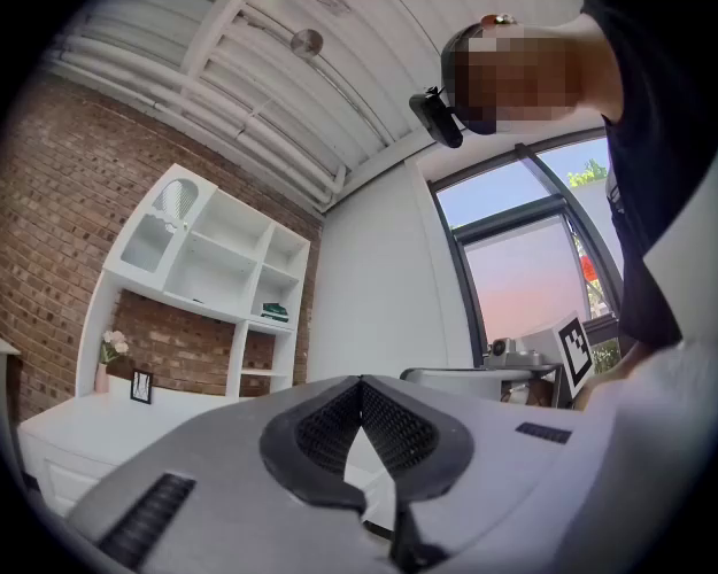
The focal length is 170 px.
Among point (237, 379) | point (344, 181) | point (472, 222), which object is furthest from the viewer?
point (344, 181)

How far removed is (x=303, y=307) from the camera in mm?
1452

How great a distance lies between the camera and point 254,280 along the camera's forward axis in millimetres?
882

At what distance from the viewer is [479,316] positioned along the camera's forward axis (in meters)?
0.893

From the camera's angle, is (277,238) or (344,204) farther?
(344,204)

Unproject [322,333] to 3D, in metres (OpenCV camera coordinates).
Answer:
(-0.287, 0.364, 1.311)

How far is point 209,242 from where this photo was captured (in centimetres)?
72.4

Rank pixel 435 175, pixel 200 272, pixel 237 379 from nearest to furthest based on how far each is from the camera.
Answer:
pixel 237 379
pixel 200 272
pixel 435 175

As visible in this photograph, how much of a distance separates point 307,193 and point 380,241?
96.2cm

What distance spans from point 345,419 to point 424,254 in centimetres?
103.7

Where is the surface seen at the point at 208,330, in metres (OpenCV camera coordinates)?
(-0.906, 0.259, 0.840)

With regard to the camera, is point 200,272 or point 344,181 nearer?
point 200,272

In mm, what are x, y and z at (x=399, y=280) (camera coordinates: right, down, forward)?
(248, -39, 1049)

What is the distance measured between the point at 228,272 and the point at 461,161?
6.915 ft

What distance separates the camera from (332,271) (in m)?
1.500

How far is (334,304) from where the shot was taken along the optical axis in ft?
4.378

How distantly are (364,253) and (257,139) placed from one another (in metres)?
1.365

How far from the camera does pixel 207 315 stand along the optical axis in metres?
0.768

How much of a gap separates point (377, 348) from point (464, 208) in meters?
1.276

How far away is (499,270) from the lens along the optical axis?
0.939 m

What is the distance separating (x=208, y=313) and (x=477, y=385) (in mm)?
1088

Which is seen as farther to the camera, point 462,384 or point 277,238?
point 277,238

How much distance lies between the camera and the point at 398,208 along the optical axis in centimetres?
127.8
